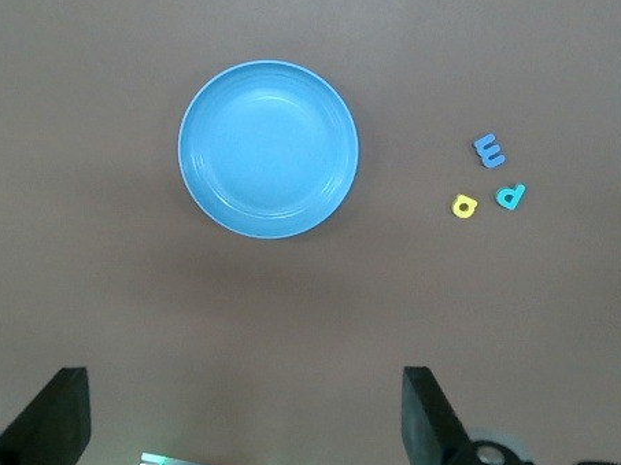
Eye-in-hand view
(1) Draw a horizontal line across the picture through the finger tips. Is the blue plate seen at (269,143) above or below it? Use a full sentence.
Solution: In the picture, the blue plate seen at (269,143) is above the finger tips.
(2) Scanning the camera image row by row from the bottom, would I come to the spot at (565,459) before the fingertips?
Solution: Yes.
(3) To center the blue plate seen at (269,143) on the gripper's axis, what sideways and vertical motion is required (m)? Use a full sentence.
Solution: In the tool frame, pointing the fingers straight at the blue plate seen at (269,143) calls for a shift of 0.004 metres to the left and 0.062 metres up.
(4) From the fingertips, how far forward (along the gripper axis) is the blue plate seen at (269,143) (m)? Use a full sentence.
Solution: The remaining forward travel before the fingers are even with the blue plate seen at (269,143) is 0.442 metres.
